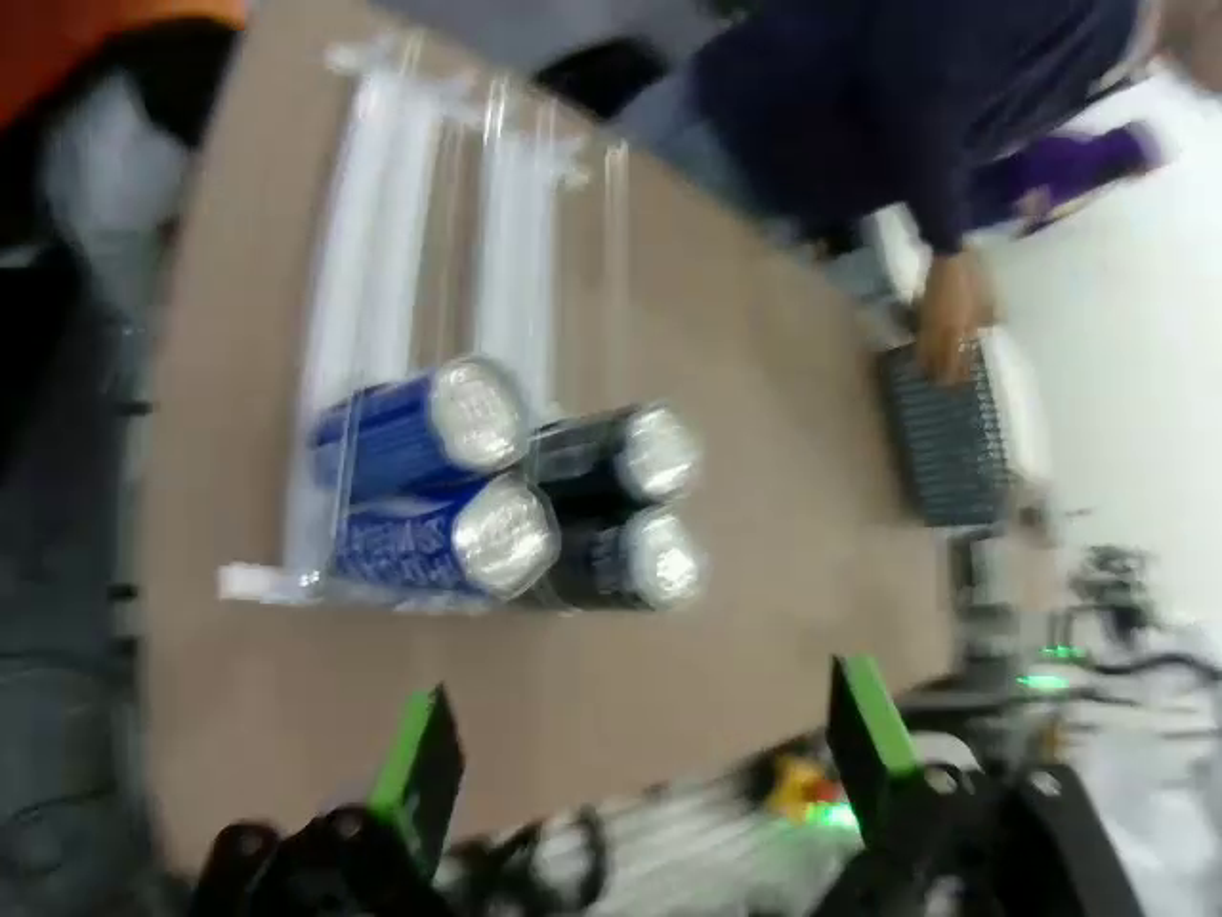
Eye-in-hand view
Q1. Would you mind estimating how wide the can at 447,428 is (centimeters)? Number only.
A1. 4.8

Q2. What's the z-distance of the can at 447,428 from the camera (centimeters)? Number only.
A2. 26.9

